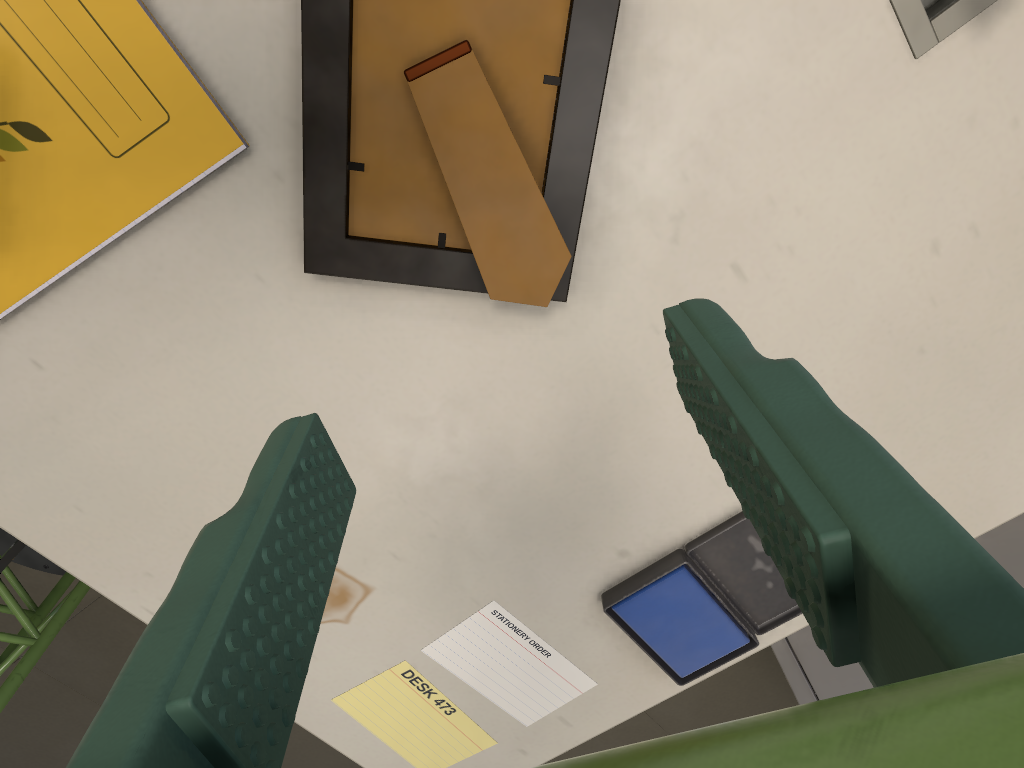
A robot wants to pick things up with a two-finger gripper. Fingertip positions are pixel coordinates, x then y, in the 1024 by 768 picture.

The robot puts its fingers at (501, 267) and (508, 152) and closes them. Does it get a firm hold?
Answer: No

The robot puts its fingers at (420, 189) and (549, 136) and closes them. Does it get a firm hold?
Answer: Yes

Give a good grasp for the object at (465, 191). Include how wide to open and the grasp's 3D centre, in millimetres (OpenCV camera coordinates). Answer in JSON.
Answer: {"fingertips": [[435, 211], [552, 159]], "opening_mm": 65, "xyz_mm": [-10, -101, 336]}

